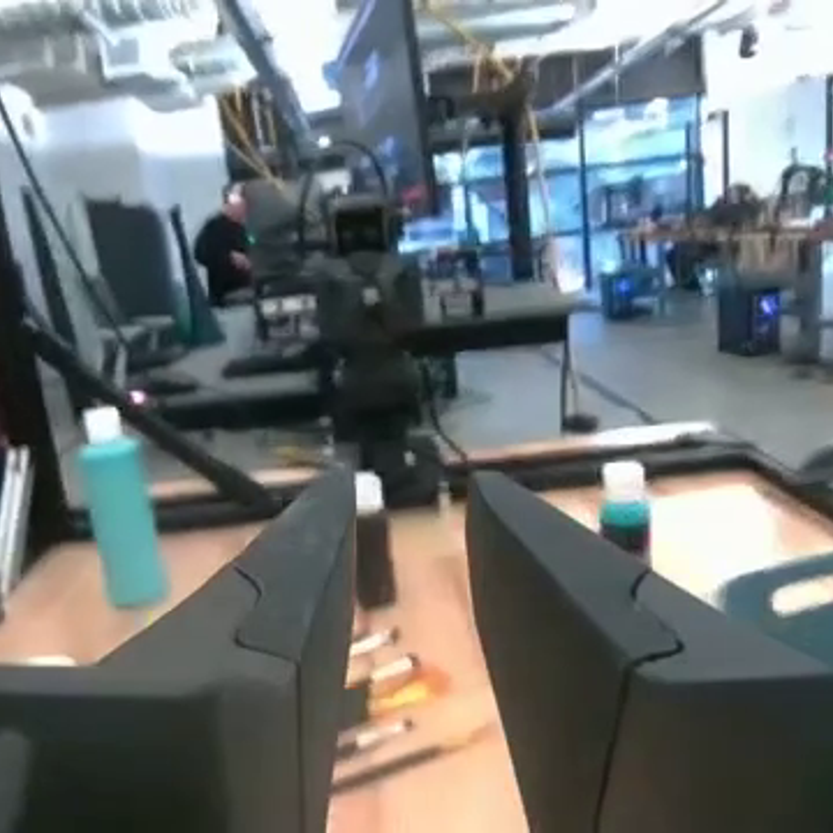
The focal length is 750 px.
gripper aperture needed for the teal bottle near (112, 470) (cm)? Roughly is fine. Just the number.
5

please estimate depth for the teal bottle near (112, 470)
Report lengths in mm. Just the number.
586

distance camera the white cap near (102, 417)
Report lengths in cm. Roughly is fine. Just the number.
61

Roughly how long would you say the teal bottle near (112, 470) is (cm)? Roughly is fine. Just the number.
17

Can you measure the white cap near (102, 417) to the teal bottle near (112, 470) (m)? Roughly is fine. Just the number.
0.05

